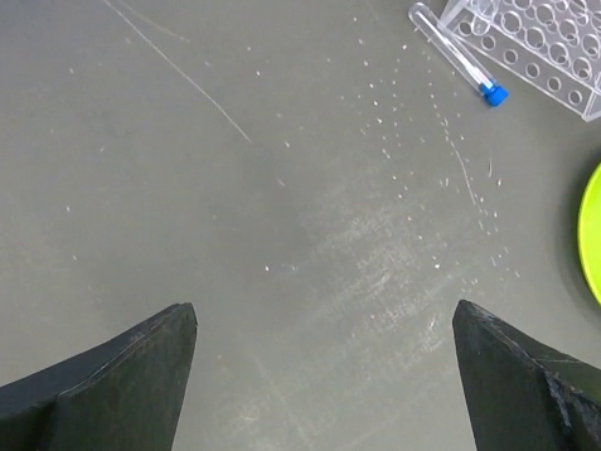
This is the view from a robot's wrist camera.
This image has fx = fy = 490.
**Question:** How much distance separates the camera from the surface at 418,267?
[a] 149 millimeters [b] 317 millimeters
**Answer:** b

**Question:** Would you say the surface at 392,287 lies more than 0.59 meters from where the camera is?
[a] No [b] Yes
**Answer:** a

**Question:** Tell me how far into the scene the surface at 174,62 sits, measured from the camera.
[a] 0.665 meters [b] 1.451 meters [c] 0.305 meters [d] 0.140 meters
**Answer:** c

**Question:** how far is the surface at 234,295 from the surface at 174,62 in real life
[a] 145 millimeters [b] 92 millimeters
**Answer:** a

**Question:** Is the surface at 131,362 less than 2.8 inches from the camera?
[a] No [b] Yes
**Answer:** a

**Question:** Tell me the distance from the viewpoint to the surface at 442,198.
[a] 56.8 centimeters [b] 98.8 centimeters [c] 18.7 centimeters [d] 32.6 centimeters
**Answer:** d

